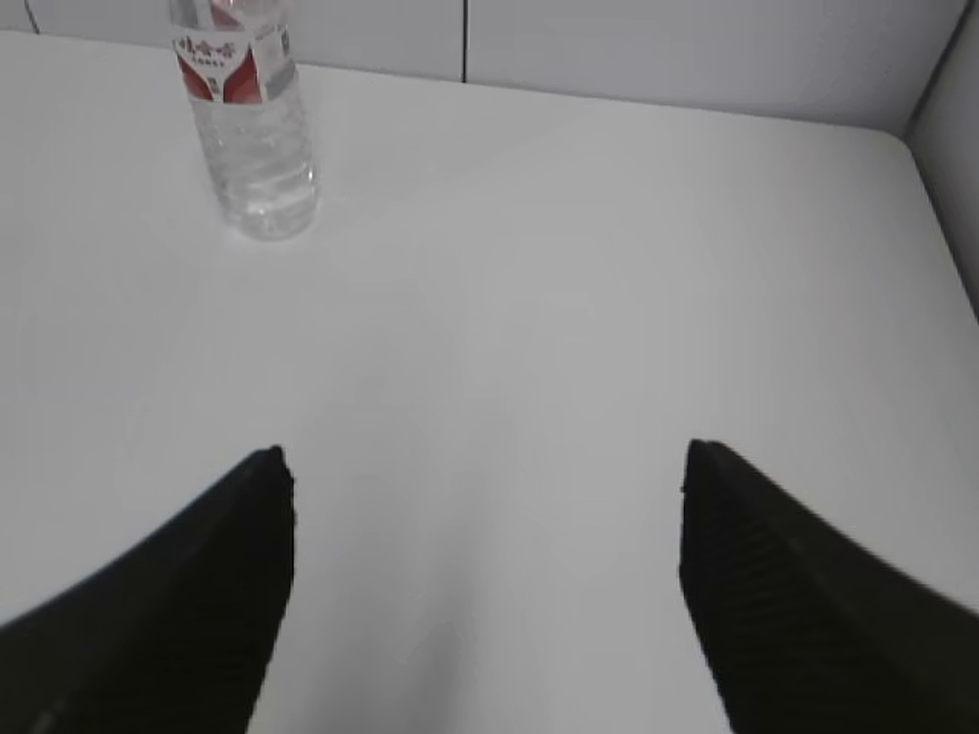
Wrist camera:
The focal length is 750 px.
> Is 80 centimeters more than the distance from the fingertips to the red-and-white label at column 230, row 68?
Yes.
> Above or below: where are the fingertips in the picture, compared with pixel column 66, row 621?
Above.
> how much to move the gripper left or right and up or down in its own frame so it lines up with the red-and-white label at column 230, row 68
14.1 centimeters to the left, 3.5 centimeters up.
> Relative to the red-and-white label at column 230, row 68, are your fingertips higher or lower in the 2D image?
Lower.
